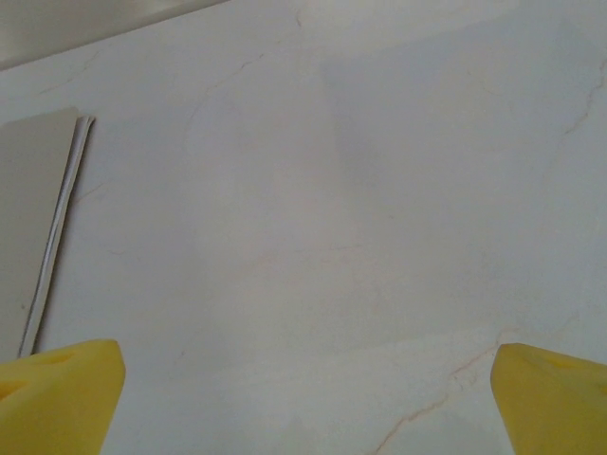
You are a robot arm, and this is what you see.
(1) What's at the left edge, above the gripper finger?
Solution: It looks like a few flat, greyish-beige boards or sheets stacked together.
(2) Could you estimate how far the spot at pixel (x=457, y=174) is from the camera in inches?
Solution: 8
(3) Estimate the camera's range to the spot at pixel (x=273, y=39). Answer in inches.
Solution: 13
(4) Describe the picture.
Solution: Two yellow gripper fingers reach in from the bottom corners over a pale, marble-look surface with thin brownish veins, with a stack of flat greyish-beige sheets at the left edge.
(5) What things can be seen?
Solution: A pale veined surface, a stack of flat greyish-beige sheets or boards, and two yellow gripper fingers.
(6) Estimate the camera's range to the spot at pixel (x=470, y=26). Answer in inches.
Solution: 11
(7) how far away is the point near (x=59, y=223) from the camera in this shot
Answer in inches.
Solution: 10
